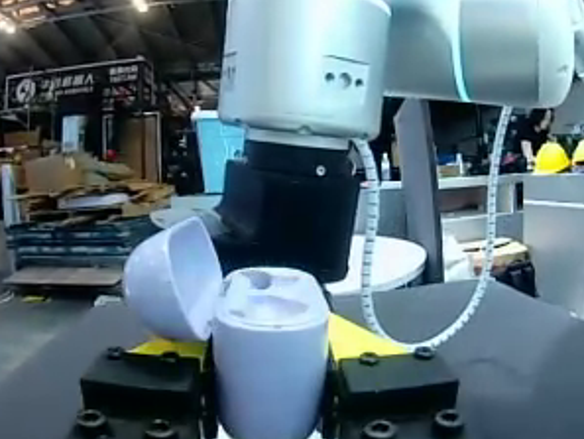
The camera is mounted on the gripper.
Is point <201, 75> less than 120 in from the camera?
No
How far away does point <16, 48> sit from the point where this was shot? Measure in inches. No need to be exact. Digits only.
201
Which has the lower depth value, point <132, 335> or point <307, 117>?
point <307, 117>
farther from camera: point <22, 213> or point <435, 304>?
point <22, 213>
